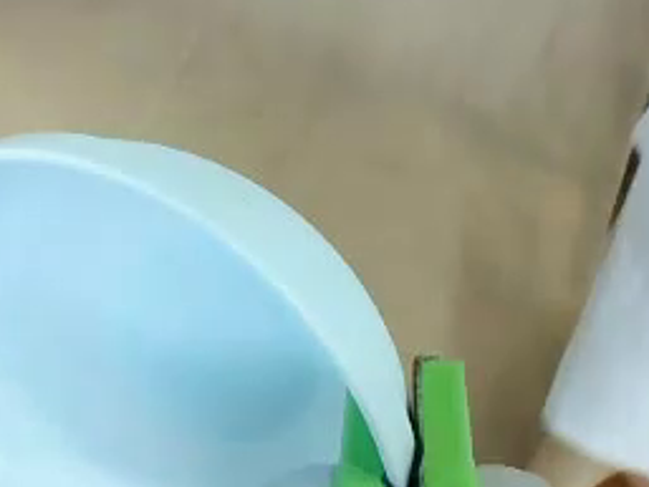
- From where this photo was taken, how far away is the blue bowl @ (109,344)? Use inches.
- 6.7 inches
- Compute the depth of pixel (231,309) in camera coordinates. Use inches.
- 6.3 inches
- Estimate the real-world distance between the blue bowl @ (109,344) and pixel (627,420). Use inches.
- 7.1 inches
